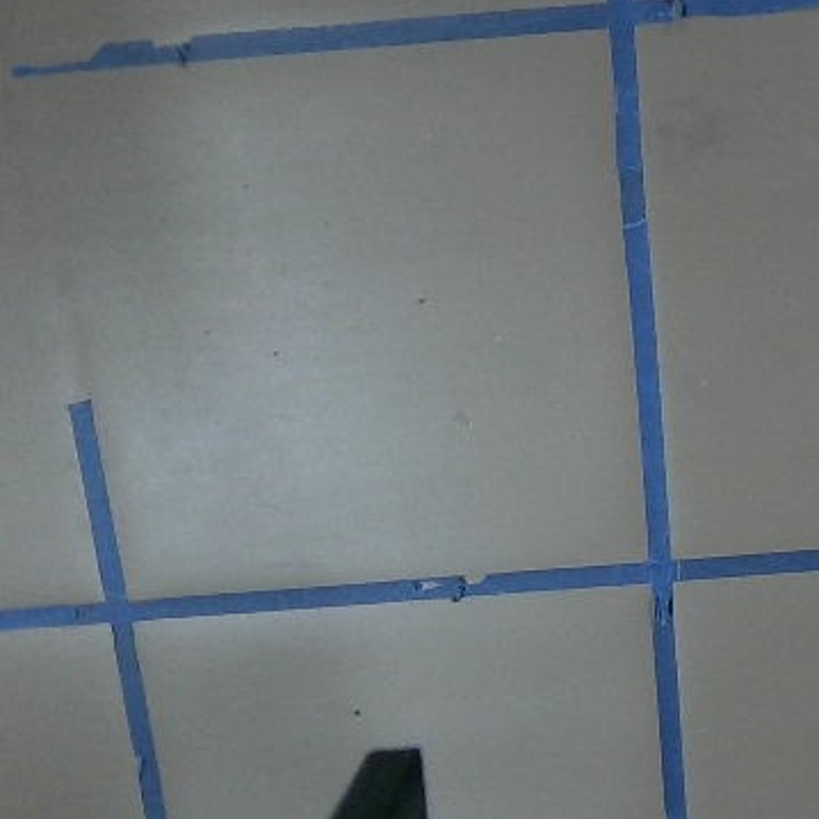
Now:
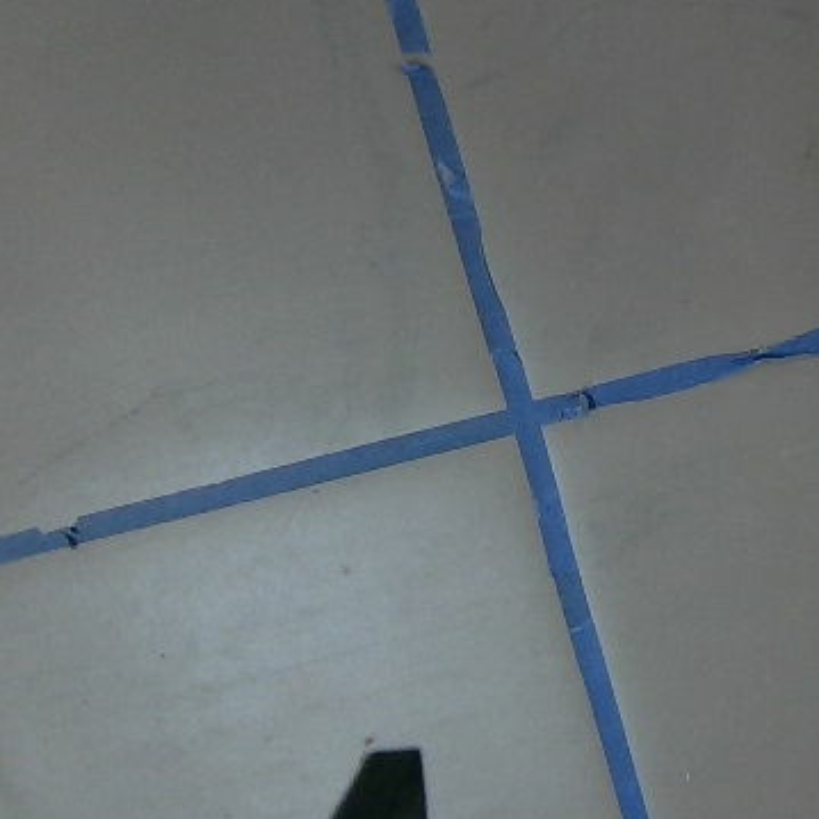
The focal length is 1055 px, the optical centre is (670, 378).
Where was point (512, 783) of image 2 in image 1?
[545, 363]
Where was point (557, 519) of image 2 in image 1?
[632, 116]
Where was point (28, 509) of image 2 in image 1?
[147, 21]
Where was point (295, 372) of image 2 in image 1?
out of view
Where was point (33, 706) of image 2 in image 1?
[115, 213]
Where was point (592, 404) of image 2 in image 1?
[684, 12]
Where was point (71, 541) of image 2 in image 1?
[182, 58]
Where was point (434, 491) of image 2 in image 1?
[526, 70]
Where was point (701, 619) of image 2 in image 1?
[743, 235]
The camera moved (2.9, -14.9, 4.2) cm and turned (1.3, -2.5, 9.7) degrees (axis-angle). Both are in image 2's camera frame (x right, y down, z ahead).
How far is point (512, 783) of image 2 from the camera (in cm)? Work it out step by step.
In image 1: (545, 363)
Lens distortion: small
With the camera's turn undone = (545, 363) rotated by (-1.3, 2.5, -9.7) degrees = (593, 404)
Shift in y = 404 - 783 = -379 px
Pixels from centre = 404 - 378 = 26 px
Depth = (focal length * move down - pixels from centre * move ahead) / shift = (1055 * (-14.9) - 26 * 4.2) / (-379) = (-15719.5 - 109.2) / (-379) = -15828.7 / (-379) = 41.8 cm
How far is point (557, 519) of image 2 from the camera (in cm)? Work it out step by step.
In image 1: (632, 116)
Lens distortion: small
With the camera's turn undone = (632, 116) rotated by (-1.3, 2.5, -9.7) degrees = (637, 148)
Shift in y = 148 - 519 = -371 px
Pixels from centre = 148 - 378 = -230 px
Depth = (focal length * move down - pixels from centre * move ahead) / shift = (1055 * (-14.9) - (-230) * 4.2) / (-371) = (-15719.5 - (-966)) / (-371) = -14753.5 / (-371) = 39.8 cm
